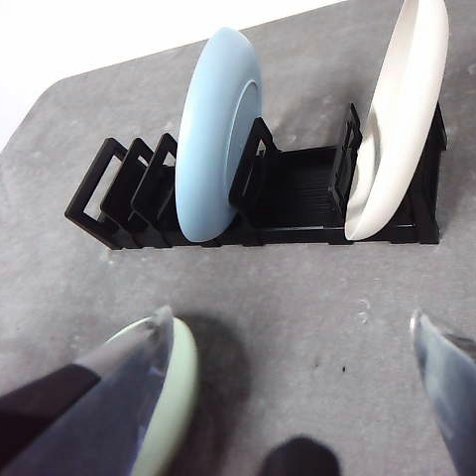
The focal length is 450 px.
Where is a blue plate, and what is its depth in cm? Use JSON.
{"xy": [218, 133], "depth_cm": 33.9}
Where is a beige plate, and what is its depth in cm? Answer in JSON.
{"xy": [395, 119], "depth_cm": 26.6}
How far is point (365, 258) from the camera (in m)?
0.406
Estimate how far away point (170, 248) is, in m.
0.522
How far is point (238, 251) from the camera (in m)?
0.475
